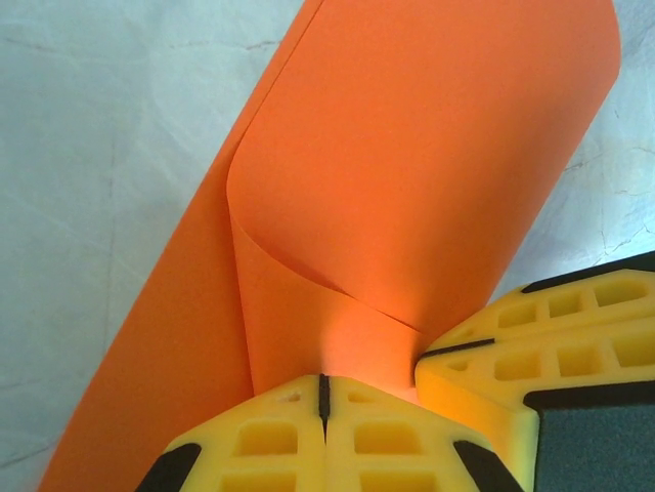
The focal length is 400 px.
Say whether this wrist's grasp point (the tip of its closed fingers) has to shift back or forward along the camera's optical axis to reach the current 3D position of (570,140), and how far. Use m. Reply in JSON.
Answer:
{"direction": "forward", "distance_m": 0.032}

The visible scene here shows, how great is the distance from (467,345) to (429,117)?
5.8cm

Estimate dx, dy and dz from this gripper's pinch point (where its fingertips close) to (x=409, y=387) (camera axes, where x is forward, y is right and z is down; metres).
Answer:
(0.022, 0.024, 0.005)

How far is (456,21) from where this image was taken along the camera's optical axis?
8.4 centimetres

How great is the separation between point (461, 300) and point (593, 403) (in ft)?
0.167

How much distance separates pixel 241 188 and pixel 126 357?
1.34 inches

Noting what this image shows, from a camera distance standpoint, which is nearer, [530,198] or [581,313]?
[581,313]

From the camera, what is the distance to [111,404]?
0.221ft

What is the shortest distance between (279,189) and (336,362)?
0.145 feet

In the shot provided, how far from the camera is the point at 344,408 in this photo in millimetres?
74

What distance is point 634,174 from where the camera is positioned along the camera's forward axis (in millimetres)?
159

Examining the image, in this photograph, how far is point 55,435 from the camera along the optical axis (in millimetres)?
64

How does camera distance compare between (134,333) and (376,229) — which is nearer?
(134,333)

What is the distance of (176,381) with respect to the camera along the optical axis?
7.3 cm

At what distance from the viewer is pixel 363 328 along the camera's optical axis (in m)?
0.096

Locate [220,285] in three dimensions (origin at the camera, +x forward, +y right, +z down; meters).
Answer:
(0.072, -0.018, 0.007)

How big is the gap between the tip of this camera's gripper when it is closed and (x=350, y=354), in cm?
1.2

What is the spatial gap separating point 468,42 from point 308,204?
52 mm

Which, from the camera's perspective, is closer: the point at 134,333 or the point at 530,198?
the point at 134,333

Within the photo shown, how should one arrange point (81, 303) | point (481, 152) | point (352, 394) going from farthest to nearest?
point (481, 152) > point (352, 394) > point (81, 303)

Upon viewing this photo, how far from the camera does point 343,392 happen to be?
8.1cm

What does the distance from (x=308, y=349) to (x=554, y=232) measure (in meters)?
0.099

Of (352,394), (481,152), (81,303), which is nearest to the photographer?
(81,303)

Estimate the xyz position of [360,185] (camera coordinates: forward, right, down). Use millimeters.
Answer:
(83, 8, -13)

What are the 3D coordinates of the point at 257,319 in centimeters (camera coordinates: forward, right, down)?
(7.8, -1.2, 1.4)

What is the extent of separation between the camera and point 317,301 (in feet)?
0.281

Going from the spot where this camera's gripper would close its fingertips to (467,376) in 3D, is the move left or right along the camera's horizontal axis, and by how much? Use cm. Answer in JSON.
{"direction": "right", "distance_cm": 3.2}
